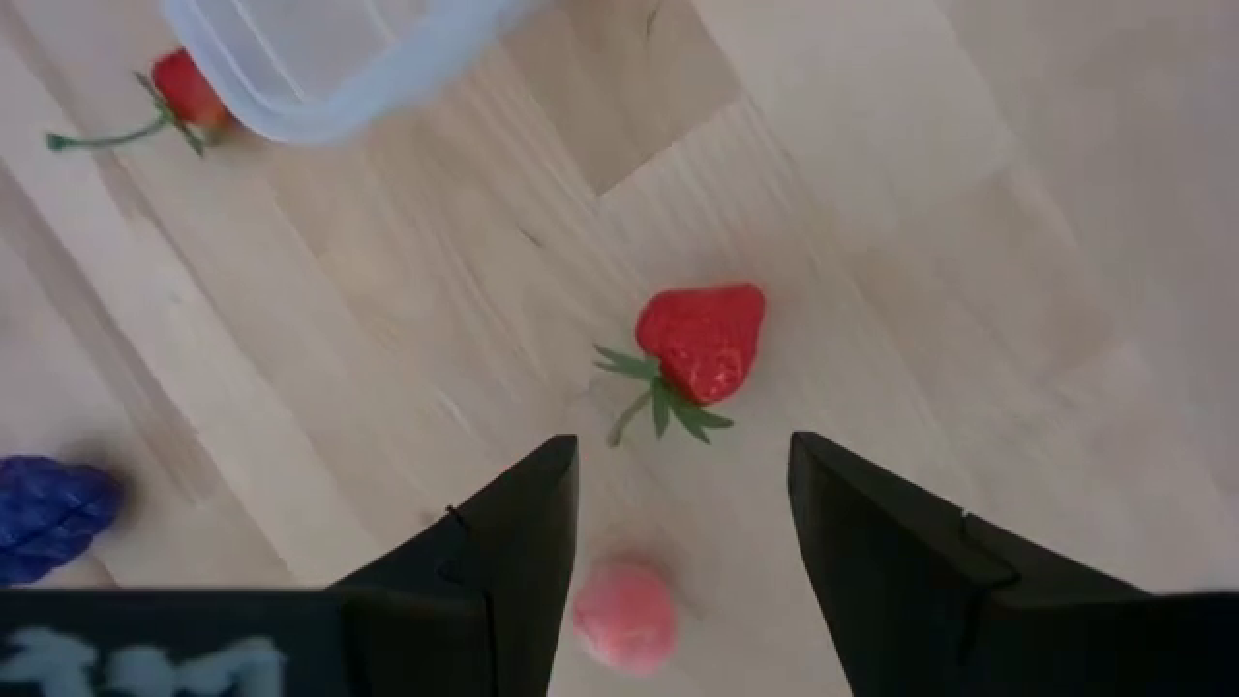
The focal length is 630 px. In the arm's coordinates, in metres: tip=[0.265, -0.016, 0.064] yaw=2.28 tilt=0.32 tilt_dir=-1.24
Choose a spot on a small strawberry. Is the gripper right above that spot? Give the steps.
Small strawberry: at (699, 326)
Going straight down, the gripper lands at: (723, 382)
Gap right in the image ~ -0.007 m
Gap up in the image ~ 0.014 m
Image right, in the arm's axes = (cos(yaw), sin(yaw)) = (cos(2.28), sin(2.28)) = (-0.651, 0.759)
Image up, in the arm's axes = (-sin(yaw), cos(yaw)) = (-0.759, -0.651)
Move = gap right * image right + gap up * image up = -0.007 * (-0.651, 0.759) + 0.014 * (-0.759, -0.651) = (-0.006, -0.014) m
Target = tip + move = (0.265, -0.016) + (-0.006, -0.014) = (0.259, -0.030) m
Length of the move = sqrt((-0.006)**2 + (-0.014)**2) = 0.015 m
Lined up (within 0.02 m)? 0.015 < 0.02, so yes
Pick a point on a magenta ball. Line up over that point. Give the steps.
Magenta ball: at (622, 606)
Going straight down, the gripper lands at: (723, 382)
Gap right in the image ~ -0.027 m
Gap up in the image ~ -0.072 m
Image right, in the arm's axes = (cos(yaw), sin(yaw)) = (cos(2.28), sin(2.28)) = (-0.651, 0.759)
Image up, in the arm's axes = (-sin(yaw), cos(yaw)) = (-0.759, -0.651)
Move = gap right * image right + gap up * image up = -0.027 * (-0.651, 0.759) + (-0.072) * (-0.759, -0.651) = (0.072, 0.026) m
Target = tip + move = (0.265, -0.016) + (0.072, 0.026) = (0.337, 0.010) m
Length of the move = sqrt(0.072**2 + 0.026**2) = 0.077 m
Lined up before the move (within 0.02 m)? 0.077 >= 0.02, so no
